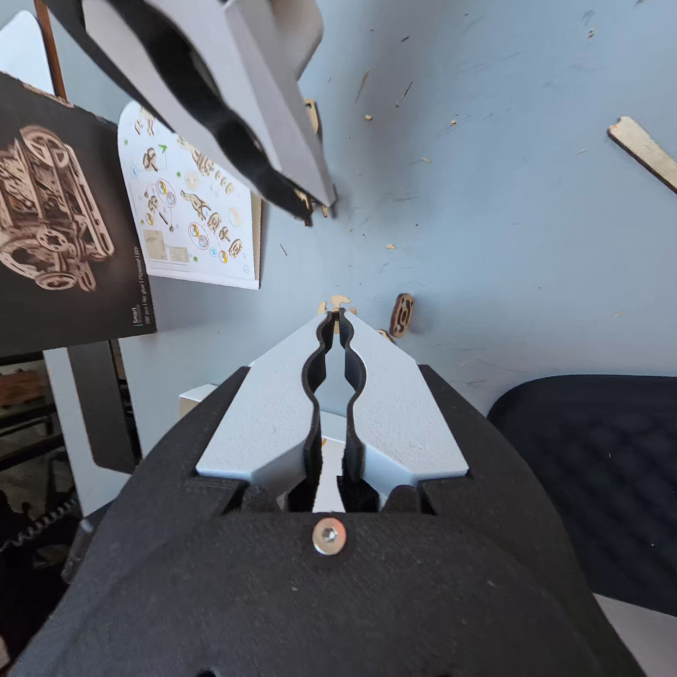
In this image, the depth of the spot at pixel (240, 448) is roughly 0.070 m.
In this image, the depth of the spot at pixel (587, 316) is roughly 0.157 m.
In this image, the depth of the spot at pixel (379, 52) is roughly 0.176 m.
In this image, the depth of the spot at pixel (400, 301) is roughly 0.175 m.
